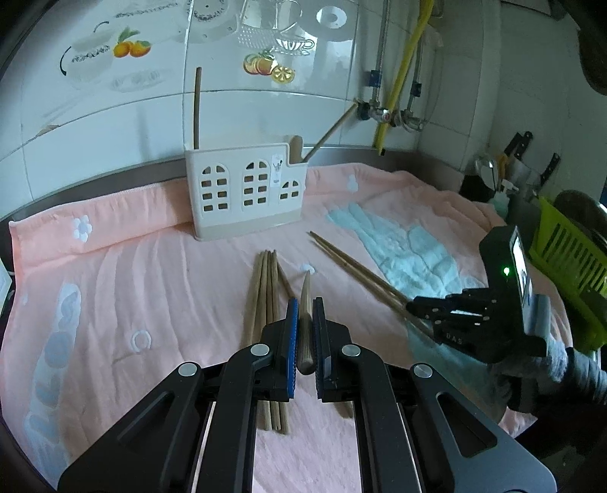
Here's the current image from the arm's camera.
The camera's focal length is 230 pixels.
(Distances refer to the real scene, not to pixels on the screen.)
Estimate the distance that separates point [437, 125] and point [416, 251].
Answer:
approximately 45.7cm
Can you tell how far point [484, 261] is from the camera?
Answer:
approximately 14.7cm
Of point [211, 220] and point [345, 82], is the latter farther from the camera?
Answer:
yes
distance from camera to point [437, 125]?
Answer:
approximately 55.2cm
